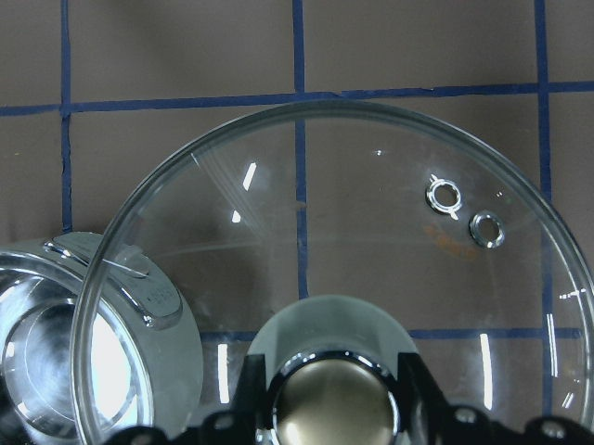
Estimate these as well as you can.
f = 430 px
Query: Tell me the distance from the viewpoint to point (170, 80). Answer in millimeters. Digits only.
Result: 436
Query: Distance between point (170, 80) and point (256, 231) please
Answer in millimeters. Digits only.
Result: 179
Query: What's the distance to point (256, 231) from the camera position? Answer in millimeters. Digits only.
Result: 417
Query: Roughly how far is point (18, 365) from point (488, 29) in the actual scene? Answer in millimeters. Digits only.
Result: 558
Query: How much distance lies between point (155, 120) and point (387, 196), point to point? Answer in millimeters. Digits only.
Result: 246
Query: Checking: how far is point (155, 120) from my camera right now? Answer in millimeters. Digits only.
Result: 437
